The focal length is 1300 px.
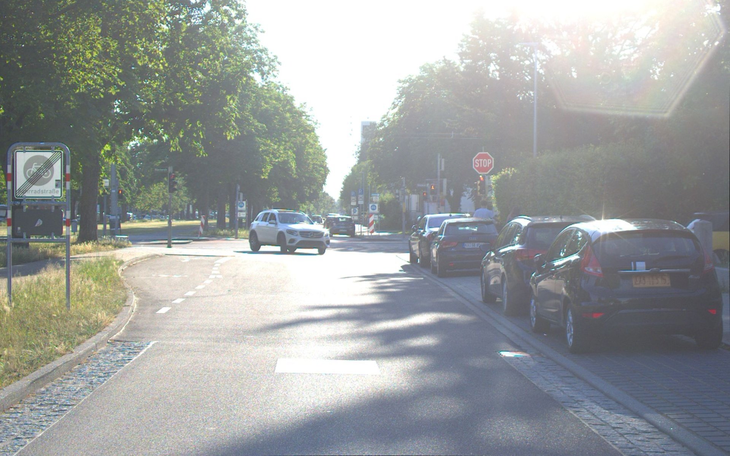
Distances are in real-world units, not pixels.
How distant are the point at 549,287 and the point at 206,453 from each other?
29.9 feet

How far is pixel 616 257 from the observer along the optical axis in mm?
15016

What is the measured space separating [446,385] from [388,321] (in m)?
7.12

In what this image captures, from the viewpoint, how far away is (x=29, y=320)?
15479 mm

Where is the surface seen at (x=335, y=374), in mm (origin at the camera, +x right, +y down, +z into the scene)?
(-259, 1460, 12679)

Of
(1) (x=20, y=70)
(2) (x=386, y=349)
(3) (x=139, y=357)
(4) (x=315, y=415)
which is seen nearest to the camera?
(4) (x=315, y=415)

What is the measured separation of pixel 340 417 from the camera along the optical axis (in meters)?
9.94

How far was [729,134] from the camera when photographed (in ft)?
99.2

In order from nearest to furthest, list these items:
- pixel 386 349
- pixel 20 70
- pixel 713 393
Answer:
pixel 713 393 < pixel 386 349 < pixel 20 70

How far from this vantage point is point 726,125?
29.7m

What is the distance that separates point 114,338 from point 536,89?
3686 cm

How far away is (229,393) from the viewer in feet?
37.0

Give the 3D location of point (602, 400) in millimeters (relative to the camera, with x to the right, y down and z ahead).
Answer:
(2099, 1538, 11393)

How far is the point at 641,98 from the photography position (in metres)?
35.6

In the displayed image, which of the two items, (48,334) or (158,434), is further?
(48,334)

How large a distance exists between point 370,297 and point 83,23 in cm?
759

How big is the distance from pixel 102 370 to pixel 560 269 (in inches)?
237

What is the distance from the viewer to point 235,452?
28.1 feet

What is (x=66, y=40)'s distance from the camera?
24710 mm

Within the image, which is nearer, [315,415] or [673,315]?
[315,415]

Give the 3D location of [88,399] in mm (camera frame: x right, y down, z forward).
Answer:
(-2258, 1445, 10747)

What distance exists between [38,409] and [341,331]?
7.22m

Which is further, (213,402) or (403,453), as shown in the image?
(213,402)
